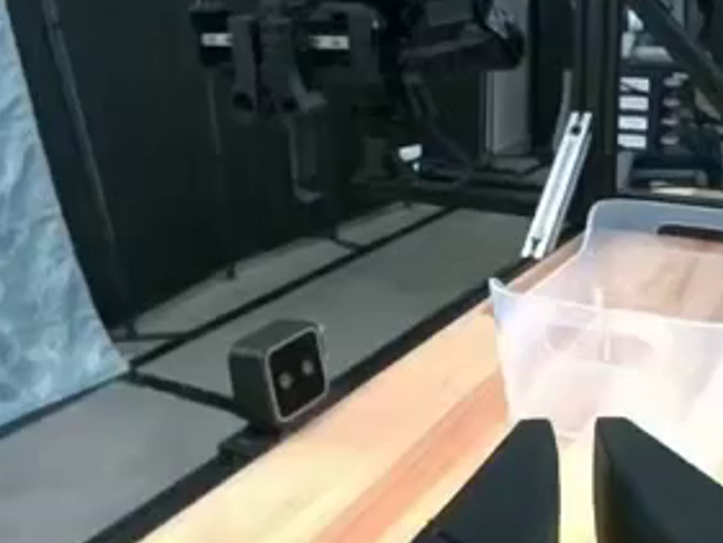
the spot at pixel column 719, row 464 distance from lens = 39 cm
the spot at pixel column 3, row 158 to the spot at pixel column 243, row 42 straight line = 196 cm
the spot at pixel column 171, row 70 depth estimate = 304 cm
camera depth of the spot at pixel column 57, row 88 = 272 cm
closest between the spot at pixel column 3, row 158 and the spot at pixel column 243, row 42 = The spot at pixel column 243, row 42
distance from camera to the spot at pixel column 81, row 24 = 276 cm
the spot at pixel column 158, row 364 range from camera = 270 cm
